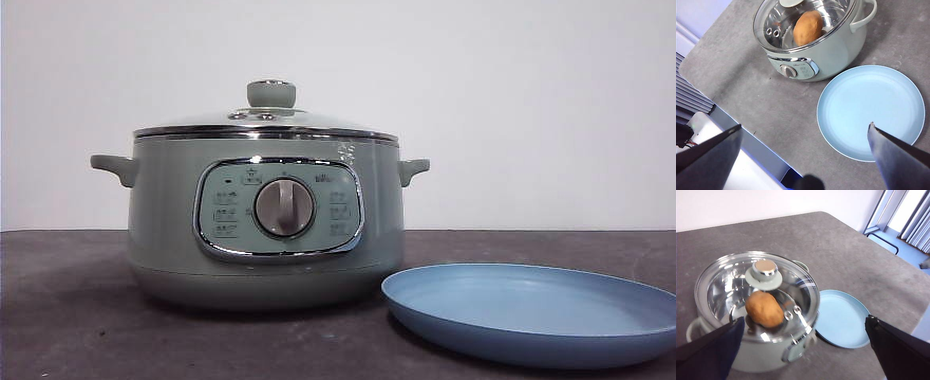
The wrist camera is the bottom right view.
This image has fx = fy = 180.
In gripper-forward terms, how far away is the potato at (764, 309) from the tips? In the pointing direction, the distance still to close between the jaws and the potato at (764, 309) is 0.226 m.
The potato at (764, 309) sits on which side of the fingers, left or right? The lateral correction needed for the potato at (764, 309) is to the left.
